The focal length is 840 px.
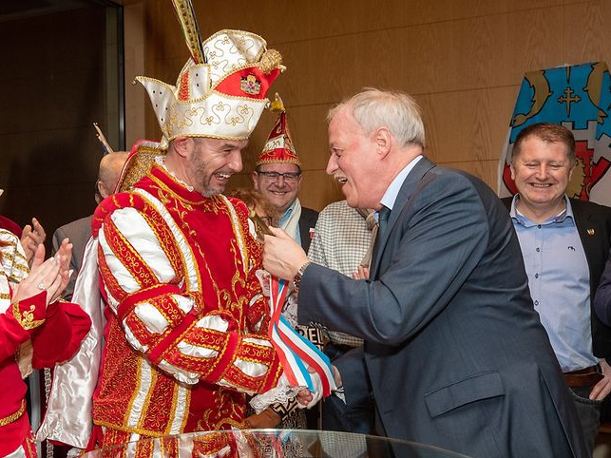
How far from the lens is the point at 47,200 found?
549 cm

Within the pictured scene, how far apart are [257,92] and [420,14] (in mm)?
3486

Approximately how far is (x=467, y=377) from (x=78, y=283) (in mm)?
1098

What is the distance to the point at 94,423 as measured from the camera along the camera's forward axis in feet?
7.39

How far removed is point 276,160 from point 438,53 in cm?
199

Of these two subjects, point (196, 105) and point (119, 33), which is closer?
point (196, 105)

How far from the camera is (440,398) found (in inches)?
76.8

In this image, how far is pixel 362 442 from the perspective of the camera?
6.51 ft

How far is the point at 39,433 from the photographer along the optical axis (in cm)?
232

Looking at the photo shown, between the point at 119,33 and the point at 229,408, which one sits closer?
the point at 229,408

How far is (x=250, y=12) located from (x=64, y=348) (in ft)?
14.0

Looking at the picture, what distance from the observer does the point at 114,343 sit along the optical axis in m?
2.23

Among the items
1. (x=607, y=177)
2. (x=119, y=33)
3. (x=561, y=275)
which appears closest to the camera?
(x=561, y=275)

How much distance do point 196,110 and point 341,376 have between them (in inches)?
34.3

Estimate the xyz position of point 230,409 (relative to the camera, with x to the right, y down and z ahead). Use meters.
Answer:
(-0.21, 0.50, 2.32)

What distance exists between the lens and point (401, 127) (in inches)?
81.5

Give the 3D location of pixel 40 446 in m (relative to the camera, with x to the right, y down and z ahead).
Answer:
(-0.81, 0.67, 2.49)

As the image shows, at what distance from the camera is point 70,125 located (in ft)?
18.8

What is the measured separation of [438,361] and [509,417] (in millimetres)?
194

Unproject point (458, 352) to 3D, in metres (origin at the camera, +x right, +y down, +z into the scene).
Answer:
(0.34, 0.28, 1.97)

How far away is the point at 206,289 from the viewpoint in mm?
2174

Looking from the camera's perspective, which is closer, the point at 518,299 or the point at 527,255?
the point at 518,299

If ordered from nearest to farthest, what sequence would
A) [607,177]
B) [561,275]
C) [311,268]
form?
[311,268] < [561,275] < [607,177]
